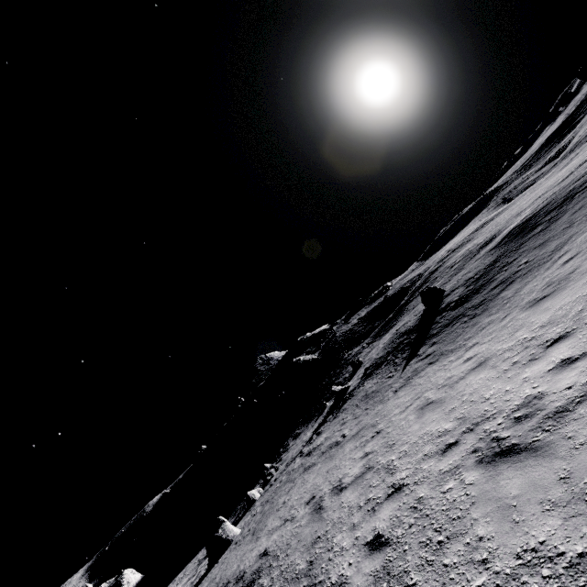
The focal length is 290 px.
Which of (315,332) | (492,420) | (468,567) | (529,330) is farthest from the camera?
(315,332)

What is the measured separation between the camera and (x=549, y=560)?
8.04 feet

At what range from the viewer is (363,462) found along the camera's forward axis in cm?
814

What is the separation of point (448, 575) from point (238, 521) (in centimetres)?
2133

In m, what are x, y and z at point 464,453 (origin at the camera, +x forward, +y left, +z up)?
(4.72, -2.75, -2.57)

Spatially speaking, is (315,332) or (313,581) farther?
(315,332)

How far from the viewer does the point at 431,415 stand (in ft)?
23.3

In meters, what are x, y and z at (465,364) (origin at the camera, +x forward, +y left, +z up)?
(8.38, -4.91, -2.03)

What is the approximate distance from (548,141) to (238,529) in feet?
219

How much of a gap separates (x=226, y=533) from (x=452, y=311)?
16.0 m

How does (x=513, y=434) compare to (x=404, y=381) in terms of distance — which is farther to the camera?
(x=404, y=381)

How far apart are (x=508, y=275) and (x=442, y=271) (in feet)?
50.5

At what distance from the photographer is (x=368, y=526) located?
17.1 ft

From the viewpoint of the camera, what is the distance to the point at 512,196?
36.6m

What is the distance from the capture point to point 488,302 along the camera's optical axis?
11.8m

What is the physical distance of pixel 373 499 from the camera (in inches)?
229

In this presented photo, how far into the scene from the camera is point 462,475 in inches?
169

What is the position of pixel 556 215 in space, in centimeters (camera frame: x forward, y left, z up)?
(1338, -1197, 357)

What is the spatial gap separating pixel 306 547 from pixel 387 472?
2492 millimetres

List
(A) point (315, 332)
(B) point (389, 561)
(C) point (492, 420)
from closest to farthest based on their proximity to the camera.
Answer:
(B) point (389, 561) < (C) point (492, 420) < (A) point (315, 332)

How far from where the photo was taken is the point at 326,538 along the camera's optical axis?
6.09 m

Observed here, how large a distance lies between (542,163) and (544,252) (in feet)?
124

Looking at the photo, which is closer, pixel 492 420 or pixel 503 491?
pixel 503 491
